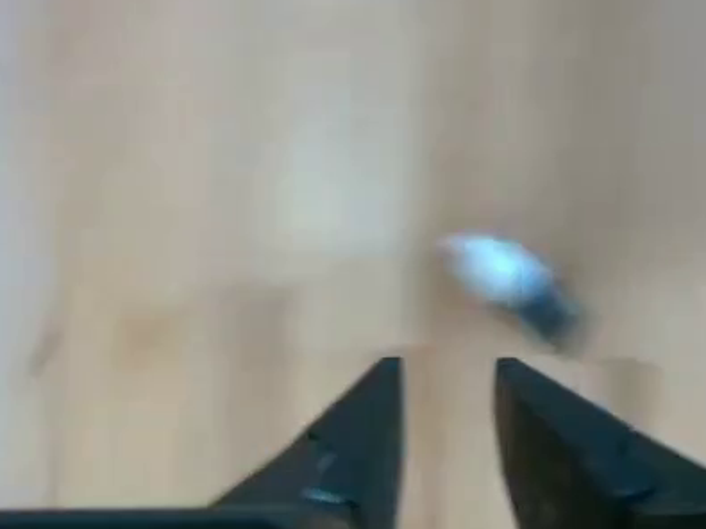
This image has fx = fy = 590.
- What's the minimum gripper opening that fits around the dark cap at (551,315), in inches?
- About 0.9 in
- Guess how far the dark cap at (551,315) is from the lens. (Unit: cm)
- About 20.6 cm
